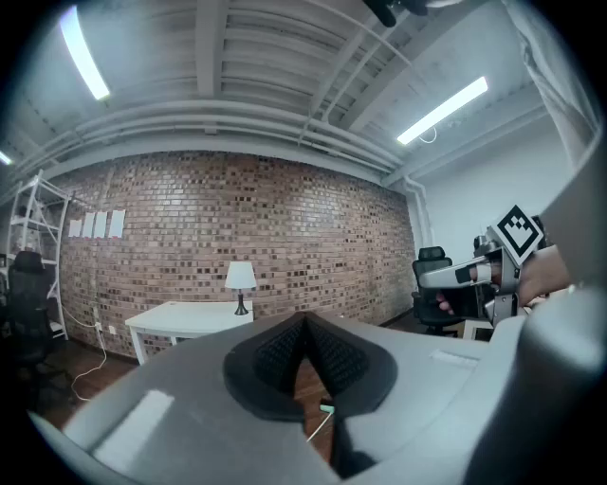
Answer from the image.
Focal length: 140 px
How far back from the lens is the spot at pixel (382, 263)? 80.0 in
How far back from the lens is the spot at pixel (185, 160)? 47.6 in
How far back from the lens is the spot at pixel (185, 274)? 43.1 in
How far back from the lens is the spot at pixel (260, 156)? 61.2 in
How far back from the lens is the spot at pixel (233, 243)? 51.6 in
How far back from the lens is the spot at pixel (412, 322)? 70.6 in
